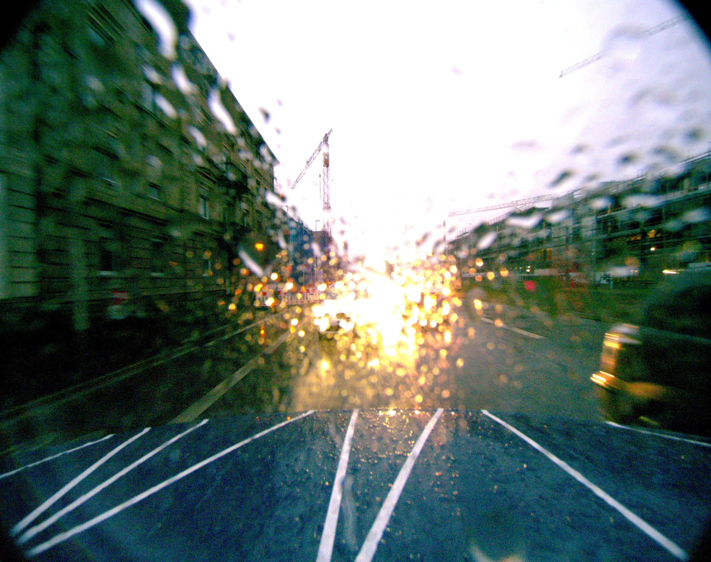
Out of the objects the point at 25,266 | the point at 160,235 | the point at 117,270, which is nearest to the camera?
the point at 25,266

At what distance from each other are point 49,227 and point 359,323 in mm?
10031

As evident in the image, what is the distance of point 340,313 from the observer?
6.25 m

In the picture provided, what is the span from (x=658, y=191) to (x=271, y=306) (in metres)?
65.4

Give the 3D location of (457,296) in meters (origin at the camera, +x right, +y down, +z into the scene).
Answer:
(6.77, 0.84, 16.81)

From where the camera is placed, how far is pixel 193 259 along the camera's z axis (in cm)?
1418

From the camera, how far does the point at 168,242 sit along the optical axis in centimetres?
1250

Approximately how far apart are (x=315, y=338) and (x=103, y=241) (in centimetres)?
970

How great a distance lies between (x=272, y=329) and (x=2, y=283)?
30.8ft

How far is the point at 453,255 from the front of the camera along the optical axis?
2633cm

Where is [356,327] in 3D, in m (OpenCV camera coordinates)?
(-0.01, 1.08, 6.21)

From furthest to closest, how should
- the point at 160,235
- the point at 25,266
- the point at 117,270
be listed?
1. the point at 160,235
2. the point at 117,270
3. the point at 25,266

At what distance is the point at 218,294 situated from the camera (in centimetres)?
1640

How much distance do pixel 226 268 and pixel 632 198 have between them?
227 ft

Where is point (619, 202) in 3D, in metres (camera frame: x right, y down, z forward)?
(51.11, -15.72, 48.56)

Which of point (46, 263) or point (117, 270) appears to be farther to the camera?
point (117, 270)

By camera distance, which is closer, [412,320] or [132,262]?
[412,320]

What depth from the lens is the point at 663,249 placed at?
125ft

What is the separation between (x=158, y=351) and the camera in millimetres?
5830

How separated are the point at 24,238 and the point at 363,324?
994cm

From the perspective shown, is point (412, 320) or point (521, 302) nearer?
point (412, 320)

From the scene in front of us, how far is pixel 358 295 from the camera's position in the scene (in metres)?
6.19

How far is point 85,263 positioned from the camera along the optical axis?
28.4 feet
